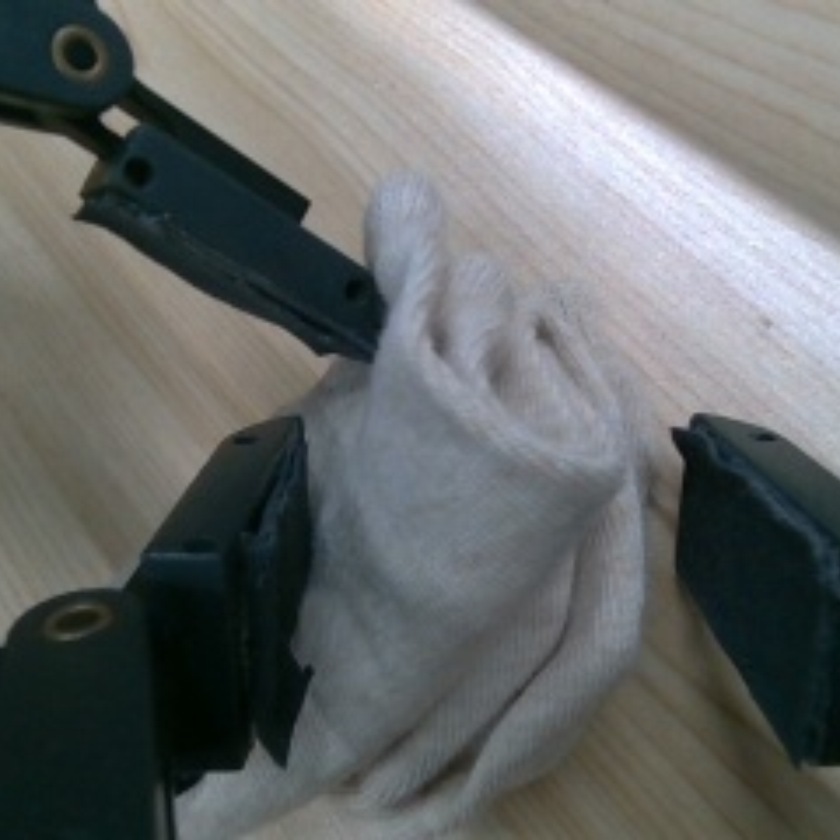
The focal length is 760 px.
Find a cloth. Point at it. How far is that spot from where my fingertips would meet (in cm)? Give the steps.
Where the fingertips would meet: at (489, 464), depth ≈ 11.2 cm
Cloth: at (470, 628), depth ≈ 7.6 cm
Forward = object depth − fingertip depth = 7.6 − 11.2 = -3.6 cm
Right of the fingertips ≈ -0.5 cm
Down from the fingertips ≈ 1.4 cm
Total distance = √(forward² + right² + down²) = √((-3.6)² + (-0.5)² + 1.4²) = 3.9 cm
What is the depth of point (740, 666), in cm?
7.7
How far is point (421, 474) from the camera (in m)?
0.075
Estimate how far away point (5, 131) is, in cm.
17.1
